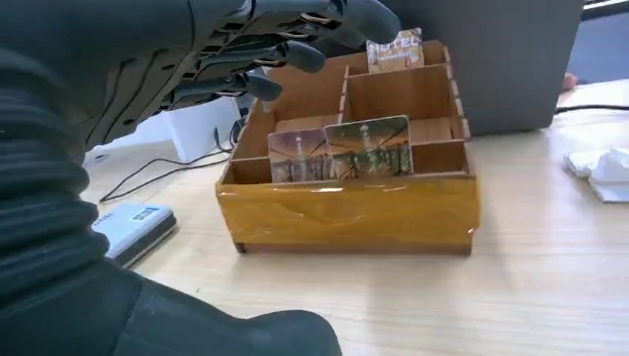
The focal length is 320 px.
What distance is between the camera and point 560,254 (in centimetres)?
21.7

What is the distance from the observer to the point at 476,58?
0.342m

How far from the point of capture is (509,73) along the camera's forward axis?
0.345m

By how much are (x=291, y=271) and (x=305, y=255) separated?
2.1 cm

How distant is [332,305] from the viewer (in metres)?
0.215

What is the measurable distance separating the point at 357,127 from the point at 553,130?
1.061 ft

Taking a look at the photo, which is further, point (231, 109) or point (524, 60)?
point (231, 109)

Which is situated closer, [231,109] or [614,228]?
[614,228]

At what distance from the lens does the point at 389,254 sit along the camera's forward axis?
25.1cm

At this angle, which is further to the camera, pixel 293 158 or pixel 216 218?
pixel 216 218

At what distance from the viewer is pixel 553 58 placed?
0.325m

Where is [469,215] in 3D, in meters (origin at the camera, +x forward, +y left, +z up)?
(0.218, -0.103, -0.025)

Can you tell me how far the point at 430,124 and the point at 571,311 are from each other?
0.606 feet

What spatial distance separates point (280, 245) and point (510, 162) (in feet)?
0.856

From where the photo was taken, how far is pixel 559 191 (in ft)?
0.926

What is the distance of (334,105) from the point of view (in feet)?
1.160

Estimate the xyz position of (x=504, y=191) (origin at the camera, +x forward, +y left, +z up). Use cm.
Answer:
(29.9, -17.4, -1.1)
